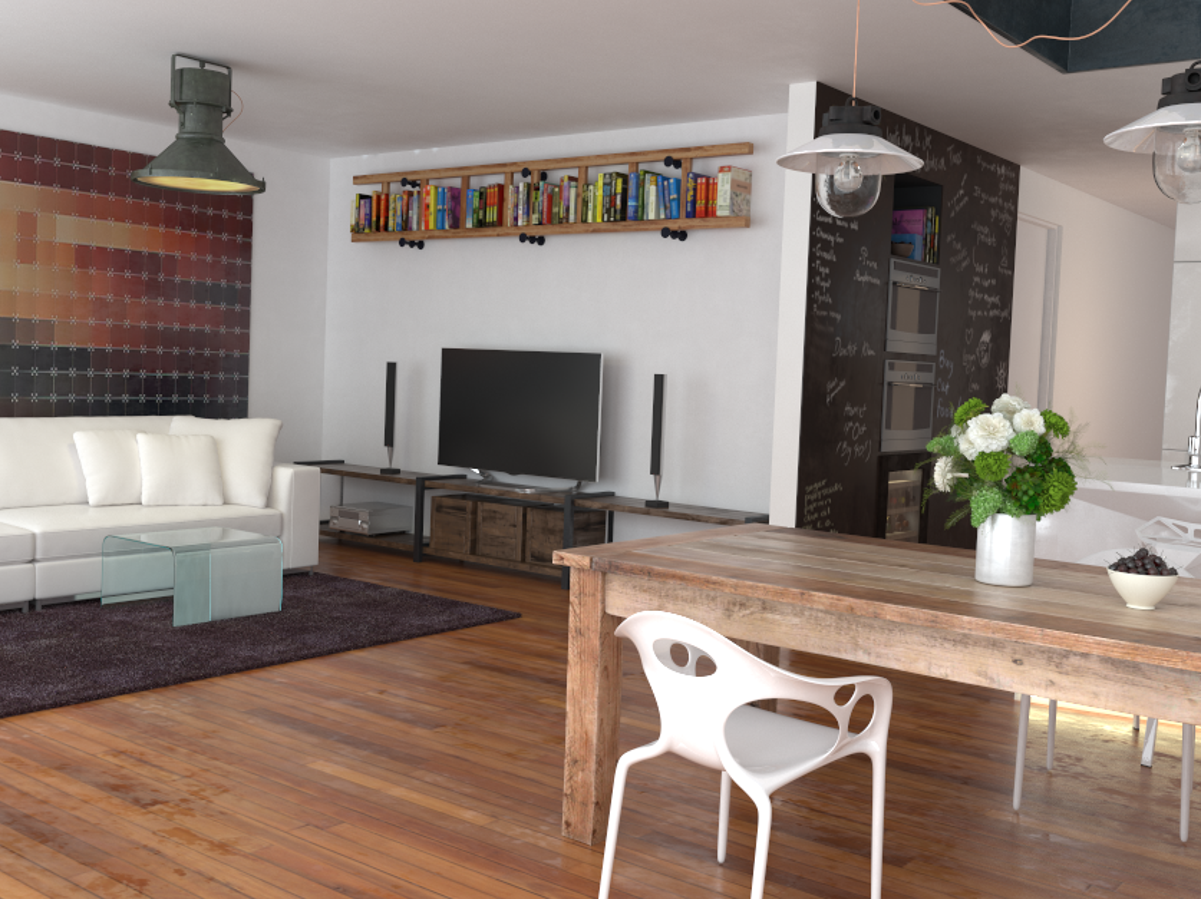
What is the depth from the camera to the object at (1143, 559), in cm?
273.2
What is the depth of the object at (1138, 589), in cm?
273.5
